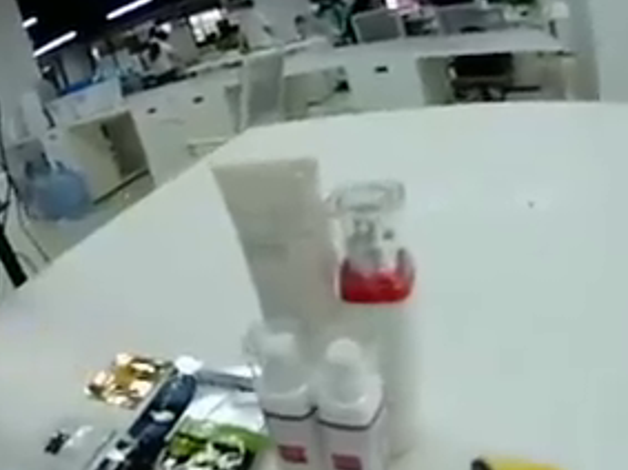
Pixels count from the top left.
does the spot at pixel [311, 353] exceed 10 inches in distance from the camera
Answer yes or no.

No

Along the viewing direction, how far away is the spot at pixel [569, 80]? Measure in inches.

100.2 inches

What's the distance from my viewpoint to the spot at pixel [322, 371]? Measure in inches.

8.0 inches

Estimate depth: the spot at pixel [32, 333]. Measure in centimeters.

48.8 centimeters

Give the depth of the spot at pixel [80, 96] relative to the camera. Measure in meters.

3.340 meters

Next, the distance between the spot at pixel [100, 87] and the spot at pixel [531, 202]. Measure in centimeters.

362.9 centimeters

